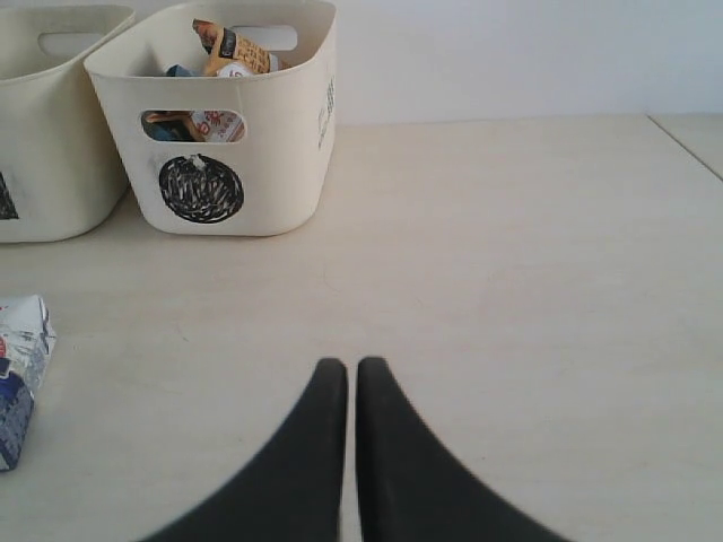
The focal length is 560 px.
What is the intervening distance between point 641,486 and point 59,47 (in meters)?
0.66

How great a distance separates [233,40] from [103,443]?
0.33 metres

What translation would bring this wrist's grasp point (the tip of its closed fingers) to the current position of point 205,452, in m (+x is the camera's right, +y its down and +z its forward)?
(-0.084, 0.079, 0.185)

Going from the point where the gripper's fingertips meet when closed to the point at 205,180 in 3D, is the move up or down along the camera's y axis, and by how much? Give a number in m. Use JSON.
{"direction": "up", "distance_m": 0.085}

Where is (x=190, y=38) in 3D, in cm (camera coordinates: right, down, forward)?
(-17.7, -21.8, 58.4)

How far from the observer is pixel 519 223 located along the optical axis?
0.48 m

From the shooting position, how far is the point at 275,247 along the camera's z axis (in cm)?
46.4

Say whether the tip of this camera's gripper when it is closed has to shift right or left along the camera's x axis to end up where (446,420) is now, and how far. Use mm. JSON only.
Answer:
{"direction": "right", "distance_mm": 50}

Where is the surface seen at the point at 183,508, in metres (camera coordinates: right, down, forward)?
(-0.088, 0.130, 0.280)

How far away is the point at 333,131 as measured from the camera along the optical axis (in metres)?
0.59

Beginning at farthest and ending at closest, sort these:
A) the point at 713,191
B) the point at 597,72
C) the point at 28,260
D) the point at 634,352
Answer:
the point at 597,72, the point at 713,191, the point at 28,260, the point at 634,352

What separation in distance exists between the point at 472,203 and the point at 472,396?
0.744 ft

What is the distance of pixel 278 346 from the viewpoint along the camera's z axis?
370 mm

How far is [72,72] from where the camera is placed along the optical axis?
0.43 m

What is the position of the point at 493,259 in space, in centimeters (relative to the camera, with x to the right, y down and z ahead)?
(10.6, 0.9, 44.3)

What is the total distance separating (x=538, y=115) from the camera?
0.67 metres

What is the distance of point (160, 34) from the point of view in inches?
21.31

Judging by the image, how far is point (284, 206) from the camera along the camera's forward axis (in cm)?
45.8

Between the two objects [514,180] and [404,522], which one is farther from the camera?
[514,180]

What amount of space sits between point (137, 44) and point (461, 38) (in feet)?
1.09

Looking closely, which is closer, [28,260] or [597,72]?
[28,260]

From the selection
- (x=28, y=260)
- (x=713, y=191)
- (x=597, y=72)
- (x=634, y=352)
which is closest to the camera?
(x=634, y=352)

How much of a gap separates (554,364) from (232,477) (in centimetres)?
20.2

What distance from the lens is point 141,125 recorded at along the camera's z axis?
16.19 inches

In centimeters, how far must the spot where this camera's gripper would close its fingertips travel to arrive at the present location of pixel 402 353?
24.5

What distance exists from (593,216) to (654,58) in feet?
0.86

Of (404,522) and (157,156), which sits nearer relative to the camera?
(404,522)
